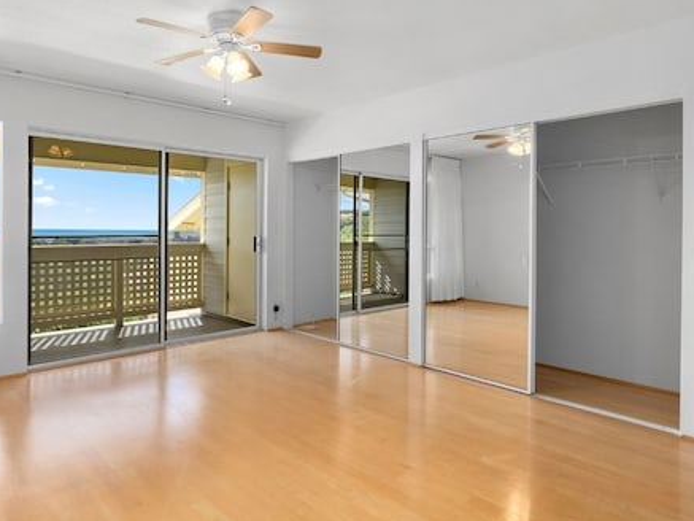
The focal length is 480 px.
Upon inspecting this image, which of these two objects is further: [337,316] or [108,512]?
[337,316]

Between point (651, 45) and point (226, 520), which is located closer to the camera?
point (226, 520)

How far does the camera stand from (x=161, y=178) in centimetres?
490

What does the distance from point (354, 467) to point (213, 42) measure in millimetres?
2685

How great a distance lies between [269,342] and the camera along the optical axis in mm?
5411

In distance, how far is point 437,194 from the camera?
4.50m

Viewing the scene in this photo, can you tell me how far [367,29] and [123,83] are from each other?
242 centimetres

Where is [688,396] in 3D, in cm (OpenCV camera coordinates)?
(207, 82, 314)

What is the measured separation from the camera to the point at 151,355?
4.73 metres

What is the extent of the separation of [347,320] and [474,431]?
253 cm

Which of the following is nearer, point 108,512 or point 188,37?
point 108,512

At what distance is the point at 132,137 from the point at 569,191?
4.16 metres

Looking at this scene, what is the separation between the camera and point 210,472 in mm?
2528

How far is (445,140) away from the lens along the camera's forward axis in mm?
4326

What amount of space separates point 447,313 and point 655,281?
1.65 meters

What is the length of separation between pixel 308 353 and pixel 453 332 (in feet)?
4.83

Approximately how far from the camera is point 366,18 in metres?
2.94

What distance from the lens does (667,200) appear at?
391cm

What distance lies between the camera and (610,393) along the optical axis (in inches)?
156

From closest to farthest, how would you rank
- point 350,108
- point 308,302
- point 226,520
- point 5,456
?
point 226,520, point 5,456, point 350,108, point 308,302

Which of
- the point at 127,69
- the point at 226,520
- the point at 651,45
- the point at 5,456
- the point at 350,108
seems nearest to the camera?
the point at 226,520

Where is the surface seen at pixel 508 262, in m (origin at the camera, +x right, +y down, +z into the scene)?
(1.31, 0.01, 4.04)

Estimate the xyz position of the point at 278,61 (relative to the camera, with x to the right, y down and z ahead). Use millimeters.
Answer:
(-544, -1578, 3684)
